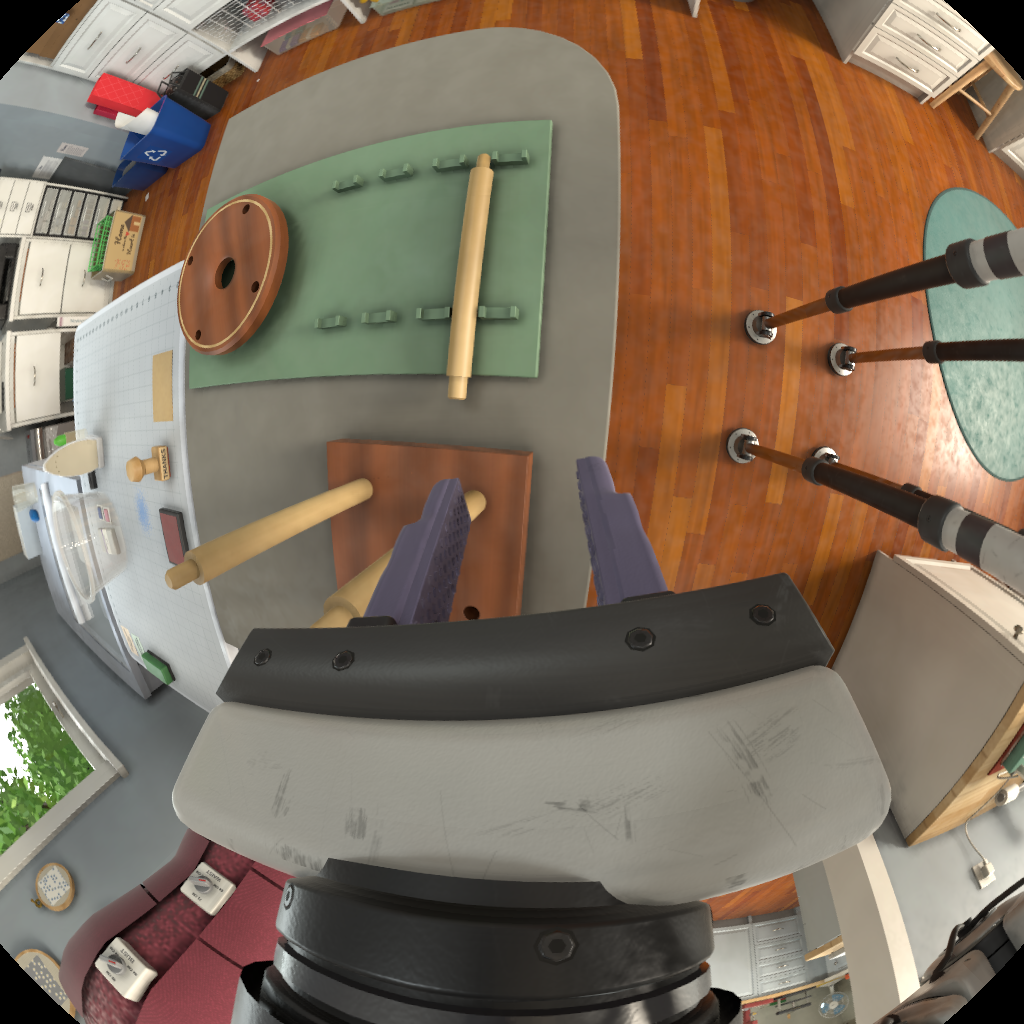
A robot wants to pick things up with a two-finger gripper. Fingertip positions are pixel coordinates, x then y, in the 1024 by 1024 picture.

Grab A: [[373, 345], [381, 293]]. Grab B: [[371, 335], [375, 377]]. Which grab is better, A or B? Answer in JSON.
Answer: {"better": "A", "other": "misses"}

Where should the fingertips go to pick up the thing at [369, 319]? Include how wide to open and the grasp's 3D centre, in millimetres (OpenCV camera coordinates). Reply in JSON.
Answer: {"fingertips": [[381, 335], [382, 302]], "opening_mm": 32, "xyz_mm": [-123, -182, 338]}

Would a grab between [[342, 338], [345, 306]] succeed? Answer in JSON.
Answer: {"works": true}

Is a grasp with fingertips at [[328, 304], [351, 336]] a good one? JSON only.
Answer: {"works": true}

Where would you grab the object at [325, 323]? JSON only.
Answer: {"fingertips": [[311, 323], [357, 324]]}

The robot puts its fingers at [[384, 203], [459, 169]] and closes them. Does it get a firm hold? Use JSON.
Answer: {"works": false, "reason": "misses"}

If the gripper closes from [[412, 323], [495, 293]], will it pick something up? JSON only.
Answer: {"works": true}

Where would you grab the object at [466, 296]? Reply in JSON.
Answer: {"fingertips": [[448, 275], [499, 262]]}

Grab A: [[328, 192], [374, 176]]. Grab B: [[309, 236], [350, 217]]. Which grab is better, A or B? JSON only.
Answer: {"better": "A", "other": "misses"}

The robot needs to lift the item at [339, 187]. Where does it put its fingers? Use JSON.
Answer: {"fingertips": [[329, 195], [372, 178]]}

